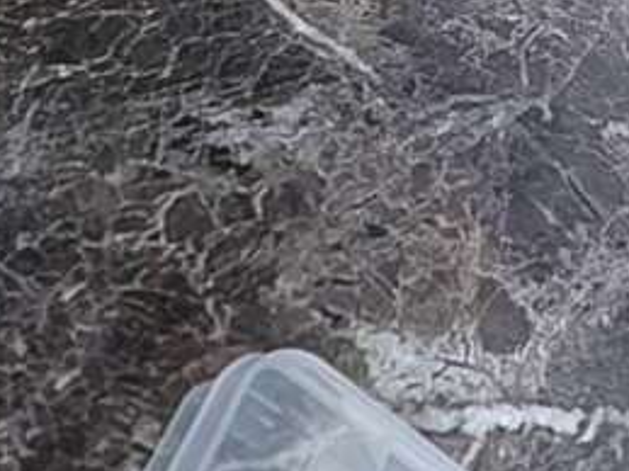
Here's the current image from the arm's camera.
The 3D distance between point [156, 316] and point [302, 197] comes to 4 centimetres.
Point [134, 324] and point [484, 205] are 9 centimetres apart.
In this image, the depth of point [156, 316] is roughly 13 centimetres.
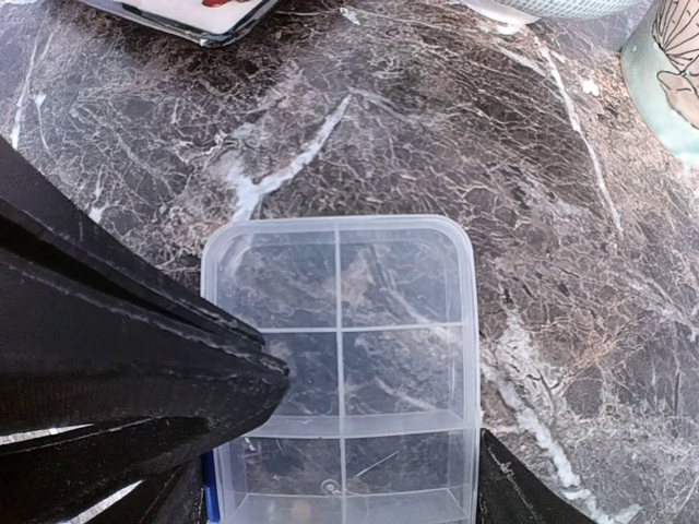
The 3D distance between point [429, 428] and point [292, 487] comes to 4 centimetres.
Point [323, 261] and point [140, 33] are 13 centimetres apart.
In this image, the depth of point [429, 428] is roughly 9 centimetres.
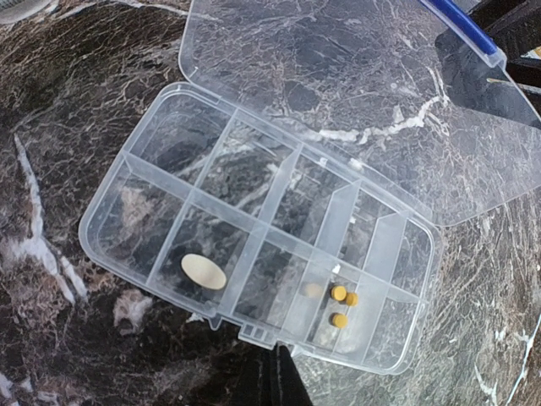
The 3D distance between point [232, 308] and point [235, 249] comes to 2 centimetres.
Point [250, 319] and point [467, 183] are 15 centimetres apart.
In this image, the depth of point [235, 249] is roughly 10 centimetres.
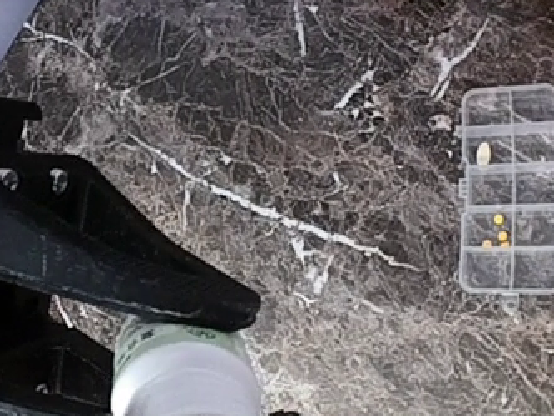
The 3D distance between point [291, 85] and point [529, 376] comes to 27 centimetres.
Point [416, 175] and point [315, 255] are 9 centimetres apart.
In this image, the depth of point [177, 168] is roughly 47 centimetres.
